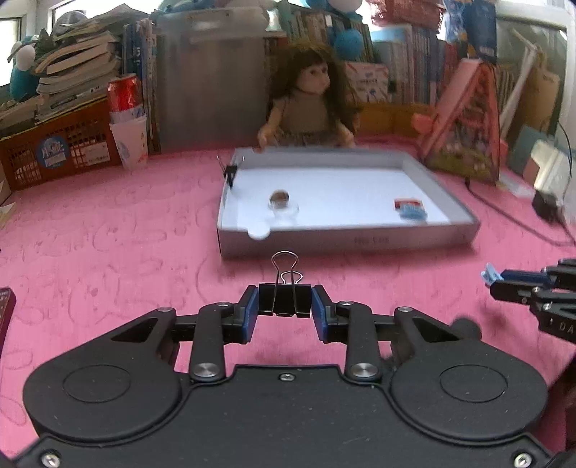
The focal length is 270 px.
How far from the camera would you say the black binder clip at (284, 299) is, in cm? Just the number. 14.2
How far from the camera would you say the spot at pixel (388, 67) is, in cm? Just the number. 54.2
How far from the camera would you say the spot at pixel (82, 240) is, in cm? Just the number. 27.0
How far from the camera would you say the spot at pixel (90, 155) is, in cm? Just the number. 45.0
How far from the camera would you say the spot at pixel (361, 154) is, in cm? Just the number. 44.2
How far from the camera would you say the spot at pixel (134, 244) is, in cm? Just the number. 26.9
